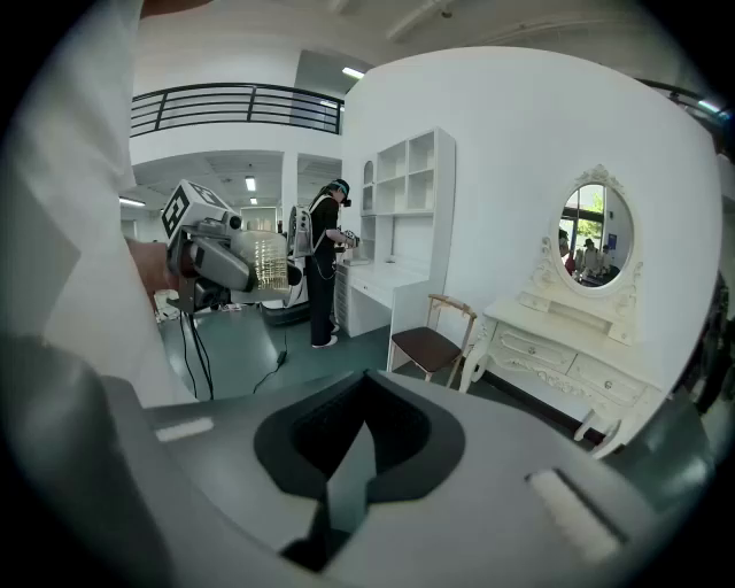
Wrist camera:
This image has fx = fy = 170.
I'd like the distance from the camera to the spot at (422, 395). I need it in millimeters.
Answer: about 74 millimeters
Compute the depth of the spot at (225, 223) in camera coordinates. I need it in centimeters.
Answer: about 15.9 centimeters
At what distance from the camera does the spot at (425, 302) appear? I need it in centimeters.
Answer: about 143.5 centimeters
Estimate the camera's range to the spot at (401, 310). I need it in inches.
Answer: about 52.4 inches
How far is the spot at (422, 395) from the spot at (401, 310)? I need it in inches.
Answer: about 50.5 inches
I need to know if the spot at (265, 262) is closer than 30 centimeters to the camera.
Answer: yes
